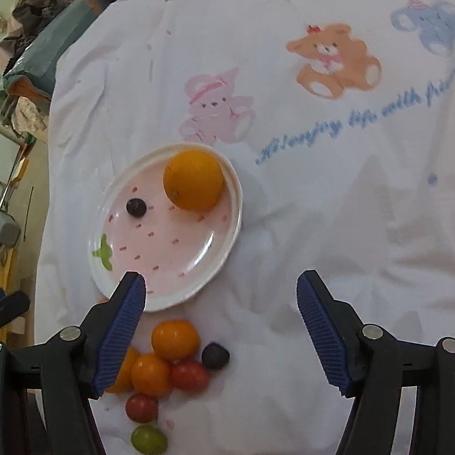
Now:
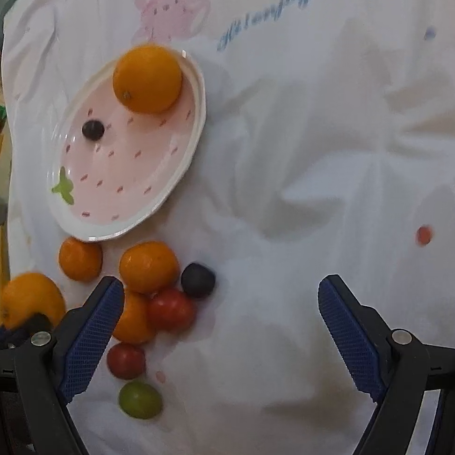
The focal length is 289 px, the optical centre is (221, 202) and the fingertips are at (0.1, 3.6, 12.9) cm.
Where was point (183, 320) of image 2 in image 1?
[198, 384]
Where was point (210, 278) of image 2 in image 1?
[226, 356]
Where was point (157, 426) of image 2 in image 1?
out of view
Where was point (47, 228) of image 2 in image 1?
[85, 286]
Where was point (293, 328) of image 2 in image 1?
[287, 402]
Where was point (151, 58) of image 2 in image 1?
[200, 166]
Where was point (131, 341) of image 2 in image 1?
[149, 393]
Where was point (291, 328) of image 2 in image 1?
[285, 401]
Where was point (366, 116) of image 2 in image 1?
[368, 246]
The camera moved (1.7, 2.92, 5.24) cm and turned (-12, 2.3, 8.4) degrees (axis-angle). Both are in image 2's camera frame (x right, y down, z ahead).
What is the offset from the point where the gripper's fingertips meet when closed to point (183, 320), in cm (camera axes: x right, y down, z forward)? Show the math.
Same point in image 1: (198, 384)
Lens distortion: too large to triangulate
Depth: about 17.6 cm
Right of the camera: about -2.5 cm
Down from the camera: about 7.6 cm
From the fingertips = (right, down, depth) - fingertips = (-2.5, 7.6, 17.6) - (0.1, 3.6, 12.9) = (-2.6, 4.0, 4.7) cm
Between the fingers? no
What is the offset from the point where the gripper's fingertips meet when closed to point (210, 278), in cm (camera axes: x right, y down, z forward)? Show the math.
Same point in image 1: (226, 356)
Lens distortion: too large to triangulate
Depth: about 18.8 cm
Right of the camera = (x - centre x) * depth / focal length = (210 - 221) * 18.8 / 289 = -0.7 cm
Down from the camera = (y - centre y) * depth / focal length = (278 - 202) * 18.8 / 289 = 4.9 cm
From the fingertips = (right, down, depth) - fingertips = (-0.7, 4.9, 18.8) - (0.1, 3.6, 12.9) = (-0.8, 1.3, 5.9) cm
Between the fingers? no
